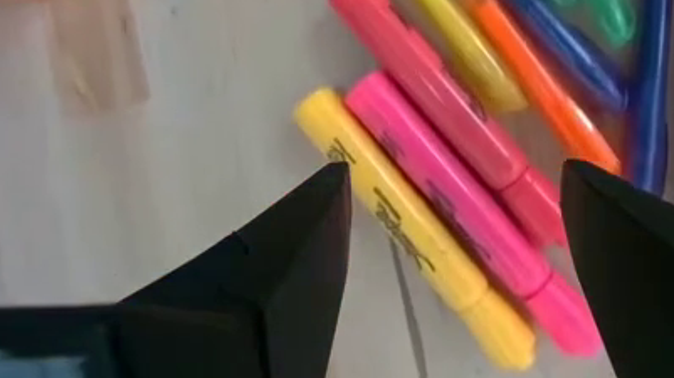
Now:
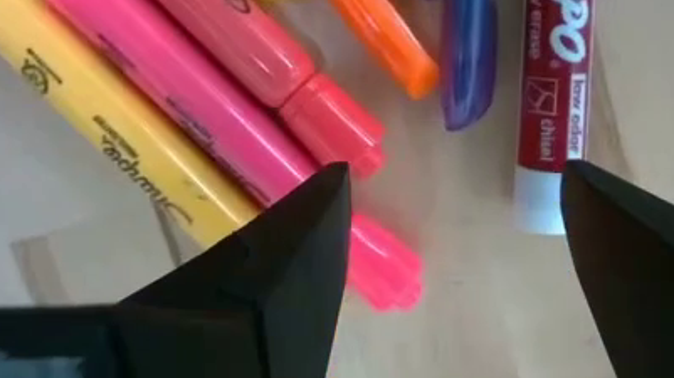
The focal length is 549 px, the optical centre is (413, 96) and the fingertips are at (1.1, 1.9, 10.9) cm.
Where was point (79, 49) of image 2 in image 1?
[367, 141]
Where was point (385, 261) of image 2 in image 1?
[572, 314]
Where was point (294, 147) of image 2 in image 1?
[510, 220]
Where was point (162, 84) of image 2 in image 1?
[421, 169]
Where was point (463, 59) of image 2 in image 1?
[642, 162]
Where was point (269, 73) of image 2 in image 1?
[498, 165]
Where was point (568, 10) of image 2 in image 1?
out of view
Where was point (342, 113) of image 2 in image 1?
[548, 197]
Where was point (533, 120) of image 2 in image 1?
out of view
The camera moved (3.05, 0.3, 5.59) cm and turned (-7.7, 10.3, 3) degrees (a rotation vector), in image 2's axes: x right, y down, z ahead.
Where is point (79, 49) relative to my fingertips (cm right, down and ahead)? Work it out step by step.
Same point in image 1: (367, 141)
Lens distortion: small
Without the rotation = (367, 141) rotated by (7.7, -10.3, -3) degrees = (266, 72)
Shift in x = 266 - 79 = 187 px
Pixels from centre = 266 - 413 = -147 px
Depth = (focal length * move right - pixels from centre * move ahead) / shift = (549 * 3.05 - (-147) * 5.59) / 187 = (1674.45 - (-821.73)) / 187 = 2496.18 / 187 = 13.3 cm
Right of the camera = (x - centre x) * depth / focal length = (79 - 413) * 13.3 / 549 = -8.1 cm
Down from the camera = (y - centre y) * depth / focal length = (49 - 96) * 13.3 / 549 = -1.1 cm
From the fingertips = (right, down, depth) - fingertips = (-8.1, -1.1, 13.3) - (1.1, 1.9, 10.9) = (-9.2, -3.0, 2.4) cm
Between the fingers? no
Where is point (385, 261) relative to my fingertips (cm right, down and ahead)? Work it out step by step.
Same point in image 1: (572, 314)
Lens distortion: small
Without the rotation = (572, 314) rotated by (7.7, -10.3, -3) degrees = (473, 221)
Shift in x = 473 - 385 = 88 px
Pixels from centre = 473 - 413 = 60 px
Depth = (focal length * move right - pixels from centre * move ahead) / shift = (549 * 3.05 - 60 * 5.59) / 88 = (1674.45 - 335.4) / 88 = 1339.05 / 88 = 15.2 cm
Right of the camera = (x - centre x) * depth / focal length = (385 - 413) * 15.2 / 549 = -0.8 cm
Down from the camera = (y - centre y) * depth / focal length = (261 - 96) * 15.2 / 549 = 4.6 cm
From the fingertips = (right, down, depth) - fingertips = (-0.8, 4.6, 15.2) - (1.1, 1.9, 10.9) = (-1.9, 2.7, 4.3) cm
Between the fingers? no
